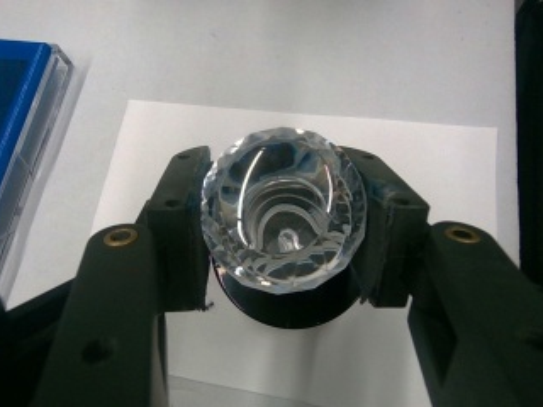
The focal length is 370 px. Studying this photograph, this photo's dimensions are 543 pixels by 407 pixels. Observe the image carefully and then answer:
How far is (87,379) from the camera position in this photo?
46mm

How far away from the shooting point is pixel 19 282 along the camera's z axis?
0.451ft

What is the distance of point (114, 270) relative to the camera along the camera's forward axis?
0.066 meters

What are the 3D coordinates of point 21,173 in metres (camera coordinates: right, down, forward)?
(-0.101, -0.012, 0.143)

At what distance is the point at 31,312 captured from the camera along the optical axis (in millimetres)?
65

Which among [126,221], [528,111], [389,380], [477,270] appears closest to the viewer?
[477,270]

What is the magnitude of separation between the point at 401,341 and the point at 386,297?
4.6 centimetres

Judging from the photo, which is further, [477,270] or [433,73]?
[433,73]

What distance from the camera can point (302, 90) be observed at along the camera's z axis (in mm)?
153

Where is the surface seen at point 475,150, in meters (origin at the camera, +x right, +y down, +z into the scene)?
(0.076, -0.020, 0.140)

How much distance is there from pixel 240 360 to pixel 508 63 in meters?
0.153

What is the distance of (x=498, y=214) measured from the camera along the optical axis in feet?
0.435

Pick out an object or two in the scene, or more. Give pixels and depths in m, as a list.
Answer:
- white paper sheet [438, 170]: 0.139 m

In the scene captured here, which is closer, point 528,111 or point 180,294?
point 180,294

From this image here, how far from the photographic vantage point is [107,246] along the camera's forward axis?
7.2 cm

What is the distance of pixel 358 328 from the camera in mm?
126

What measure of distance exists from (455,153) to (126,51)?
0.146 metres

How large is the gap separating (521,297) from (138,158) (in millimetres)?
134
